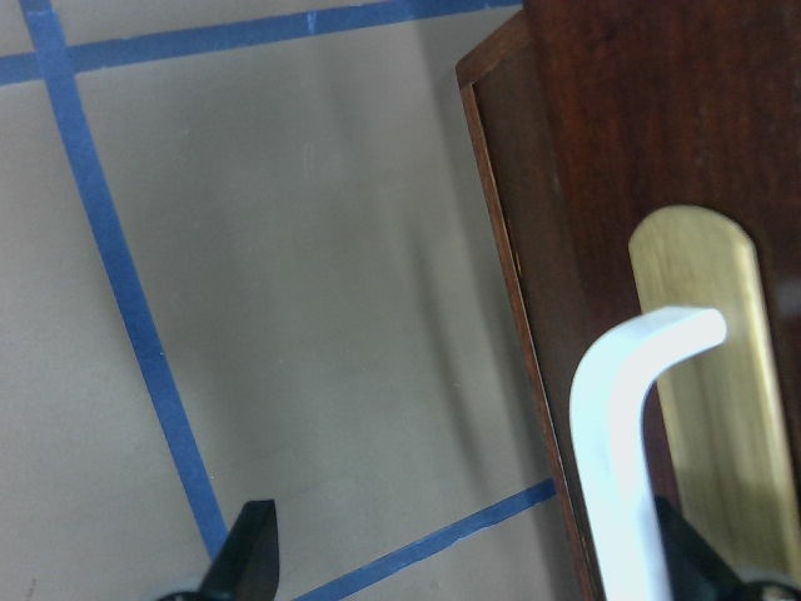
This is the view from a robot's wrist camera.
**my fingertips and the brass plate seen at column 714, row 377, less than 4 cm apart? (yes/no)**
No.

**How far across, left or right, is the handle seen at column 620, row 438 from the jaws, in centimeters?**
3.4 cm to the right.

